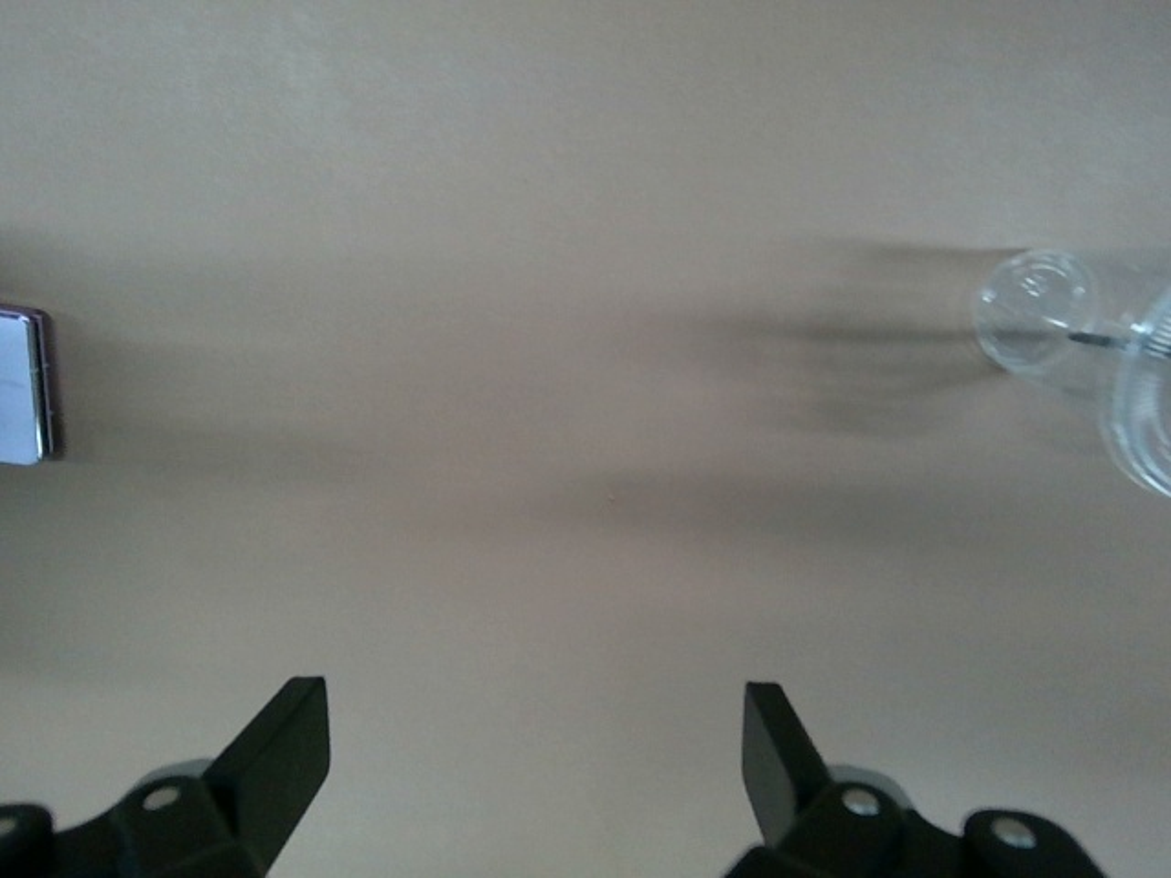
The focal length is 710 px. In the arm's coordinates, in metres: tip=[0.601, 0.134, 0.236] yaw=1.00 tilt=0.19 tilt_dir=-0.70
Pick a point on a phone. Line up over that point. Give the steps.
Phone: at (26, 370)
Going straight down, the gripper lands at: (576, 417)
Error right in the image ≈ -0.292 m
Error up in the image ≈ 0.034 m
Image right, in the arm's axes = (cos(yaw), sin(yaw)) = (cos(1.00), sin(1.00)) = (0.540, 0.841)
Image up, in the arm's axes = (-sin(yaw), cos(yaw)) = (-0.841, 0.540)
Move = error right × image right + error up × image up = -0.292 × (0.540, 0.841) + 0.034 × (-0.841, 0.540) = (-0.186, -0.227) m
Target = tip + move = (0.601, 0.134) + (-0.186, -0.227) = (0.415, -0.093) m
Length of the move = √((-0.186)² + (-0.227)²) = 0.293 m
Lined up to begin with (within 0.02 m)? 0.293 ≥ 0.02, so no
